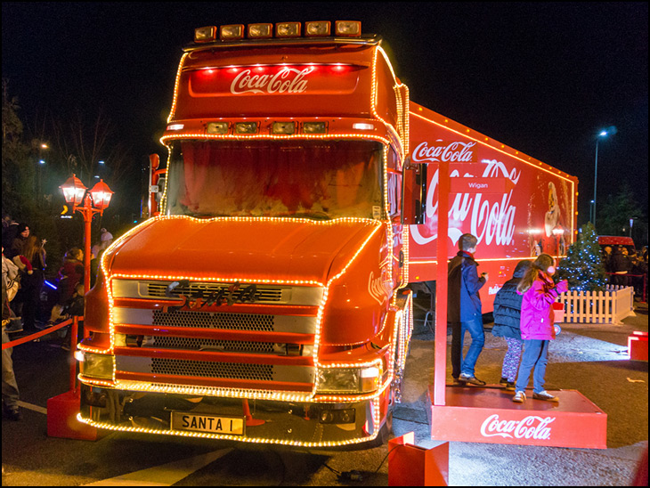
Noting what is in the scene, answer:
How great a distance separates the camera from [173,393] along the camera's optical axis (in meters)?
4.39

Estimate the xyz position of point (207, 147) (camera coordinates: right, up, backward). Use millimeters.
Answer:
(-1190, 982, -5633)

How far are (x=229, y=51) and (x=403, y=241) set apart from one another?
9.85ft

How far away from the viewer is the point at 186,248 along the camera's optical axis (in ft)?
15.0

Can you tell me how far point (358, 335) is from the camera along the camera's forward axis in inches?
168

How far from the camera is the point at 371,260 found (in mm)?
4680

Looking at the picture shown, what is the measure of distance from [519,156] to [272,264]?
34.0ft

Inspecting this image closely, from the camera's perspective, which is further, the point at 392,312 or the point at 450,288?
the point at 450,288

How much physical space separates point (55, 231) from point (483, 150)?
16438 millimetres

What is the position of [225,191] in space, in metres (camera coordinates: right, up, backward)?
(-0.98, 0.51, -5.47)

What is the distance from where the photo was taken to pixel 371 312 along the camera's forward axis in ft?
14.4

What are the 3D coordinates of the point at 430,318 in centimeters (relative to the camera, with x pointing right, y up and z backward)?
(247, -174, -1298)

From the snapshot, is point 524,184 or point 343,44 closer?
point 343,44

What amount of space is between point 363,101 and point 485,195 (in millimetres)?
6509

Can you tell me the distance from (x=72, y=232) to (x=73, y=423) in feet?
64.6

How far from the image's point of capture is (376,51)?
573 centimetres

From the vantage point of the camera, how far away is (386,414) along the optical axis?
16.1 ft

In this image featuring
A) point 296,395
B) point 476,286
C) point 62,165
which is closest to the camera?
point 296,395

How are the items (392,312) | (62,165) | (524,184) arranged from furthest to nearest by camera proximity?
(62,165)
(524,184)
(392,312)

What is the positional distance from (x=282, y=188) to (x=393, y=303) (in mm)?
1661

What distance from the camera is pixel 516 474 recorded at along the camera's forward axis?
4836 mm

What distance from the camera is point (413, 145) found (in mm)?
8984

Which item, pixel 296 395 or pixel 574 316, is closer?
pixel 296 395
